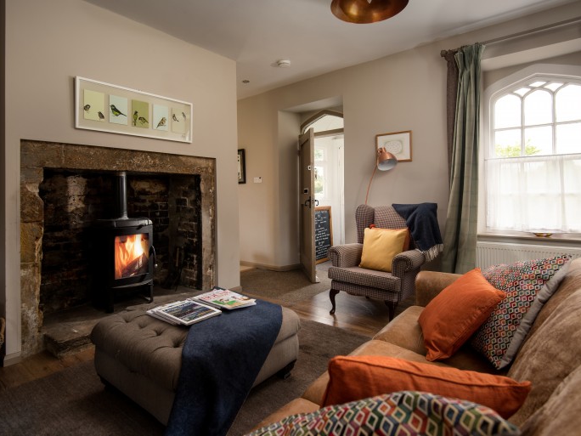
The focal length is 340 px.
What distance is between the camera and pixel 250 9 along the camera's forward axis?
3011 millimetres

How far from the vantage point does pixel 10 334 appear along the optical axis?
2.42 meters

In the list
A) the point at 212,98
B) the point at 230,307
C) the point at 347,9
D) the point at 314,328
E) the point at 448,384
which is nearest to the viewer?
the point at 448,384

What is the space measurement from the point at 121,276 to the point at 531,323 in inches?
118

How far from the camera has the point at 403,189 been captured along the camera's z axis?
385cm

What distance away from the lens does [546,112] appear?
321cm

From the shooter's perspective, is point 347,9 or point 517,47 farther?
point 517,47

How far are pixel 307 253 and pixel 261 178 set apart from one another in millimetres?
1475

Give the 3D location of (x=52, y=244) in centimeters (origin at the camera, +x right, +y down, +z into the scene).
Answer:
(-208, 23, 310)

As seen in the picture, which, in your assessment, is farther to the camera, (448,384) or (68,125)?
(68,125)

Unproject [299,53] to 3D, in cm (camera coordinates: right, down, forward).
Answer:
(11, -187, 389)

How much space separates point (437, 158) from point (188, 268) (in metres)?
2.98

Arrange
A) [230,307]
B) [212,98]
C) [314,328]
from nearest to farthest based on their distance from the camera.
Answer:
[230,307]
[314,328]
[212,98]

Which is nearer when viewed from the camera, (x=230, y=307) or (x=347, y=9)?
(x=230, y=307)

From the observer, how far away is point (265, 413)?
177cm

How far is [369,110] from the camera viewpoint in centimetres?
411

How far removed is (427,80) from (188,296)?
11.0 feet

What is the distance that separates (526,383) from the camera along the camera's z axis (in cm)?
68

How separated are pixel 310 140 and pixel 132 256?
2.55 meters

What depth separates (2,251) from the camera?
2466 mm

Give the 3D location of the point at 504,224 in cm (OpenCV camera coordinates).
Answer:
(218, 7, 341)

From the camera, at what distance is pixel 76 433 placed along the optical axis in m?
1.66

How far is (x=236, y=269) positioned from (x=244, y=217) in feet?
6.02
